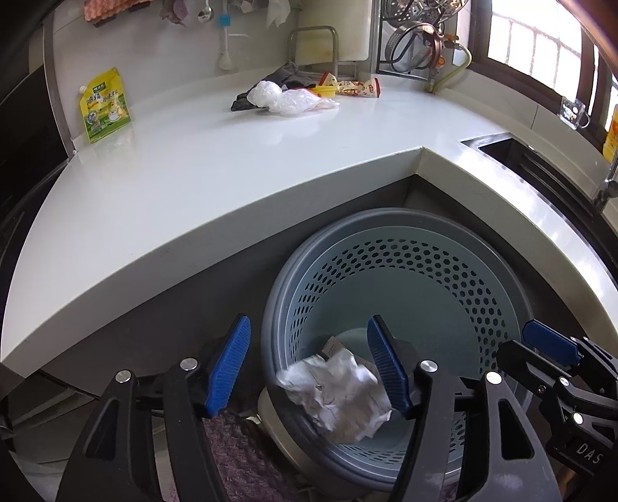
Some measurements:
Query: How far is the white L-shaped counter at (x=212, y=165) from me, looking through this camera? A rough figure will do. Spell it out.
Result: Eighteen centimetres.
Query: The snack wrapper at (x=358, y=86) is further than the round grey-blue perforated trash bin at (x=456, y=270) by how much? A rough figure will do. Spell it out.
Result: Eleven centimetres.
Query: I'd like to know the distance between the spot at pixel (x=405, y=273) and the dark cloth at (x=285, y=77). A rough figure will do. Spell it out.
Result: Thirty-three centimetres.
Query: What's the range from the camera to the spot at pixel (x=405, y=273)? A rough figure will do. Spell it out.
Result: Thirty centimetres.
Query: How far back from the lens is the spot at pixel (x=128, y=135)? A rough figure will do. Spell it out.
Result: Thirty centimetres.
